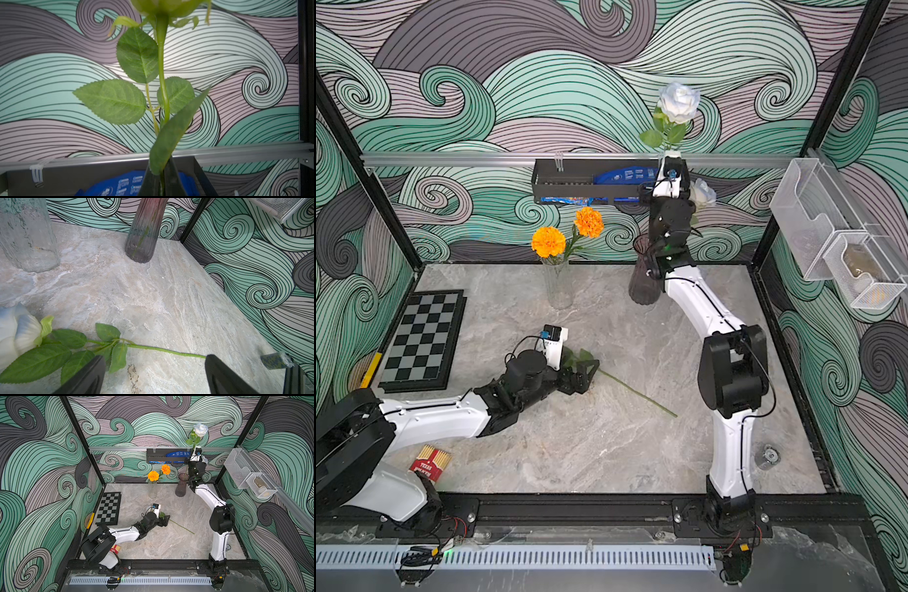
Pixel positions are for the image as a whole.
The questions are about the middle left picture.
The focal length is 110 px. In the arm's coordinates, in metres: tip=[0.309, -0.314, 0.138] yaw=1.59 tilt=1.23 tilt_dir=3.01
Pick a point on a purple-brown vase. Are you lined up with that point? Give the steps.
Purple-brown vase: pixel (143, 235)
Going straight down, the gripper lands at: (124, 381)
Gap right in the picture ≈ -0.025 m, after correcting for the viewing angle (in raw pixels, the point is right of the landing spot)
Gap up in the picture ≈ 0.329 m
Picture right, in the arm's axes = (cos(yaw), sin(yaw)) = (cos(1.59), sin(1.59)) = (-0.019, 1.000)
Picture up, in the arm's axes = (-sin(yaw), cos(yaw)) = (-1.000, -0.019)
Move = gap right × picture right + gap up × picture up = -0.025 × (-0.019, 1.000) + 0.329 × (-1.000, -0.019) = (-0.329, -0.031) m
Goal = tip + move = (0.309, -0.314) + (-0.329, -0.031) = (-0.020, -0.345) m
Length of the move = √((-0.329)² + (-0.031)²) = 0.330 m
Lined up (within 0.02 m)? 0.330 ≥ 0.02, so no
